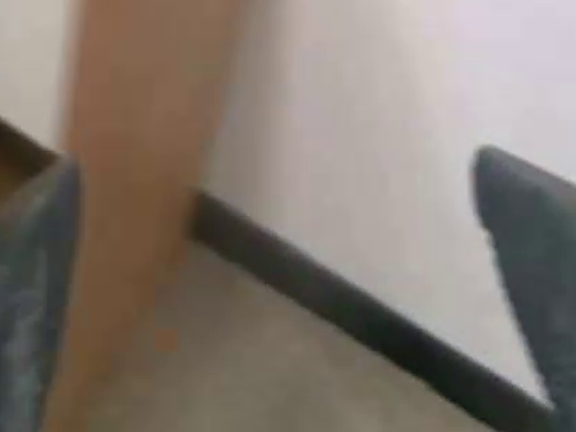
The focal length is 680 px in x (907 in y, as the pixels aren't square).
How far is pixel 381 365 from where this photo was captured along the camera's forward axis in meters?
0.816

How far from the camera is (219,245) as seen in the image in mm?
827

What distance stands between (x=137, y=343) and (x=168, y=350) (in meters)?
0.034

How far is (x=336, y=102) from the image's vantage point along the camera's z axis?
0.712m

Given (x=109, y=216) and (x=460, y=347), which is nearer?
(x=109, y=216)

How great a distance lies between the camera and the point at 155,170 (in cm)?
58.8

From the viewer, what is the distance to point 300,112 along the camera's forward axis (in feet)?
2.398

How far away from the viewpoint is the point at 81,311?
1.724 ft

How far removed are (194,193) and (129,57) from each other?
1.140ft

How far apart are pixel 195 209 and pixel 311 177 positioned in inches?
5.90

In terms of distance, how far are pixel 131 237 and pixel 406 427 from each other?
1.201 ft

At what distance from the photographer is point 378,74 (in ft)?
2.243

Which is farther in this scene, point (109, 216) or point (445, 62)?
point (445, 62)

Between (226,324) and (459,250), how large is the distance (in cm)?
26.2

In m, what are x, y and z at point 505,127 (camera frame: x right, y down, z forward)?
(0.205, -0.064, 0.665)

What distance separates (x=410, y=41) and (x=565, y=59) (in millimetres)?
135

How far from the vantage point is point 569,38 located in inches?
23.79

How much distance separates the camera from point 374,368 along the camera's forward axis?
2.658ft

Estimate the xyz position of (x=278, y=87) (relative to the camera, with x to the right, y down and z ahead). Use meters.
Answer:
(-0.013, -0.104, 0.726)

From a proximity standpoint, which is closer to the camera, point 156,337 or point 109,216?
point 109,216

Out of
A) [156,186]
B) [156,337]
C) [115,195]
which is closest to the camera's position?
[115,195]

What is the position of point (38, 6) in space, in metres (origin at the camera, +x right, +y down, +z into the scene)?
(-0.142, -0.089, 0.368)

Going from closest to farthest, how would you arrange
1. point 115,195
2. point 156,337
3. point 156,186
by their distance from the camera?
point 115,195 → point 156,186 → point 156,337
